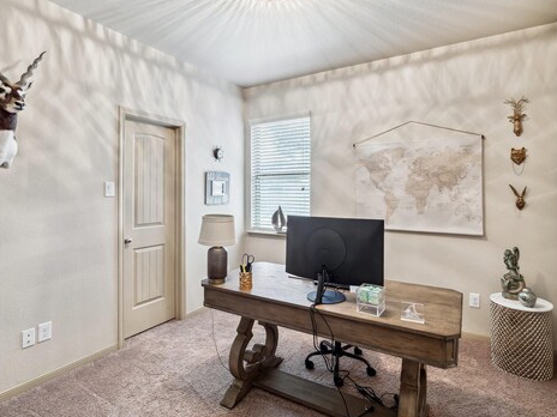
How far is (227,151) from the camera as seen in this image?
403 centimetres

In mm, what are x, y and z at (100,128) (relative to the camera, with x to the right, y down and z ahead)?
(-1492, -671, 2684)

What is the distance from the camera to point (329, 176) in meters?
3.70

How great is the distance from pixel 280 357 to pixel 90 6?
3.07 m

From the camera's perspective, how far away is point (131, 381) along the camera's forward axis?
2.35 m

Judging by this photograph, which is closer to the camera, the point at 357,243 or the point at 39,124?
the point at 357,243

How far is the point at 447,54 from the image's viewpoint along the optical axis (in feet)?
10.0

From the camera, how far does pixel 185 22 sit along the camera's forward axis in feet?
8.51

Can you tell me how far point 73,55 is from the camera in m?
2.49

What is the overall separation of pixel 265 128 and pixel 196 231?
1.60 meters

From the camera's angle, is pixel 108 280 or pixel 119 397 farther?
pixel 108 280

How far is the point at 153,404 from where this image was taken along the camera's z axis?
2.09 metres

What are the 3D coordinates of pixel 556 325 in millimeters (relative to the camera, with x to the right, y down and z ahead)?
(2265, 951, 2696)

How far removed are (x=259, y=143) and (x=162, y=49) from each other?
1576 mm

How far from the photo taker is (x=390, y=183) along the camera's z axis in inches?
131

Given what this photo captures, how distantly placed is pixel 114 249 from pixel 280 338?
1689 mm

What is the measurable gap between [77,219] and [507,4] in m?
3.64

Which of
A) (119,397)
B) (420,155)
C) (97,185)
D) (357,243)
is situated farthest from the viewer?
(420,155)

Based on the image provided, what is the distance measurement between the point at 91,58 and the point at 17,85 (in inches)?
30.8

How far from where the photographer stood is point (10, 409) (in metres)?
2.05

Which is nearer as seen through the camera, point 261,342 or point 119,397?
point 119,397

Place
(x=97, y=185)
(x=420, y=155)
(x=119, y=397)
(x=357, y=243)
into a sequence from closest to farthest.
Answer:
(x=357, y=243), (x=119, y=397), (x=97, y=185), (x=420, y=155)

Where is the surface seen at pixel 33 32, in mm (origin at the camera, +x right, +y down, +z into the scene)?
(-1732, -1243, 2243)
